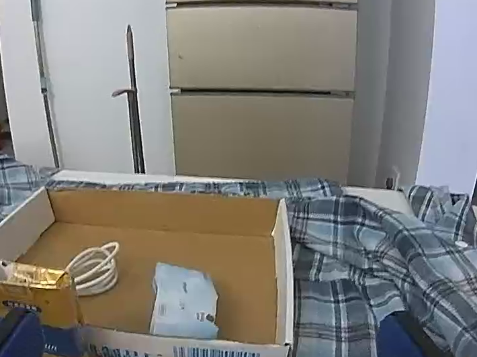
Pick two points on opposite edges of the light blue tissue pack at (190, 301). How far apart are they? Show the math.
Physical size ≈ 3.9 cm
Opposite edges: (155, 299), (216, 303)
Size in the image = √((216 - 155)² + (303 - 299)²) = 61 px
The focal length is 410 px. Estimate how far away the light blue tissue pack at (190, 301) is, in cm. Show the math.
Distance = focal length × physical size / size in the image = 410 × 3.9 / 61 = 26.2 cm
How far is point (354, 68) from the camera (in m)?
1.04
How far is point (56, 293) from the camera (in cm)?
19.4
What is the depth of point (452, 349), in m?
0.21
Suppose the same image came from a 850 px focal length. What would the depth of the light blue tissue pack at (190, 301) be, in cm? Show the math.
Distance = focal length × physical size / size in the image = 850 × 3.9 / 61 = 54.3 cm
